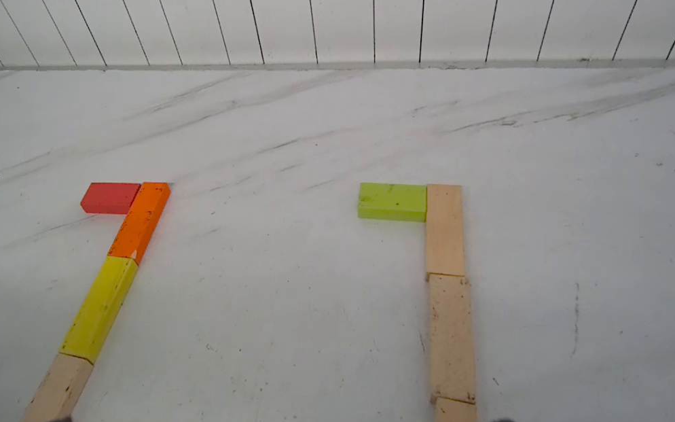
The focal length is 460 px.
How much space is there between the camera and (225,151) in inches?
19.58

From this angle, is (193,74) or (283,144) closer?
(283,144)

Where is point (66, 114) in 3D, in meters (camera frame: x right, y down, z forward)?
(-0.365, -0.121, 0.567)

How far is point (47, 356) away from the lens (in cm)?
36.5

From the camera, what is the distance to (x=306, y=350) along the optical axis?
358 millimetres

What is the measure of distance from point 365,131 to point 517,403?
0.908ft

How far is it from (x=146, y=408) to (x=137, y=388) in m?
0.02

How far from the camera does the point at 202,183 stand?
473 mm

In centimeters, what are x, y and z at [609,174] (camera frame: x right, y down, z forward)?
(23.7, -3.2, 44.1)

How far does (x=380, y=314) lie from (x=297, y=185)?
0.15m

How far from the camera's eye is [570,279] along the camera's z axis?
0.38 meters

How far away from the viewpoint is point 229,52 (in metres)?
0.61

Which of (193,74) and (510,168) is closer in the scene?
(510,168)

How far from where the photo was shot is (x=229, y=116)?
0.53 meters

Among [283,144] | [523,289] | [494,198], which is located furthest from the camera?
[283,144]

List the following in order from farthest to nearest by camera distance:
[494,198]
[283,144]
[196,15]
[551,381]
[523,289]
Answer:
[196,15]
[283,144]
[494,198]
[523,289]
[551,381]

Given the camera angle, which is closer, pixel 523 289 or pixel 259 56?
pixel 523 289

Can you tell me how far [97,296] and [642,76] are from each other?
569 millimetres

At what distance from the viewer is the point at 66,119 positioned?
0.56 meters

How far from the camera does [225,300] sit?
0.39 metres

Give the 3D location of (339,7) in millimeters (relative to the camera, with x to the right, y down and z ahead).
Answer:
(0, -228, 542)

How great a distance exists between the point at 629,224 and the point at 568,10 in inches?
9.15

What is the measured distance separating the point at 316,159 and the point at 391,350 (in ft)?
0.67
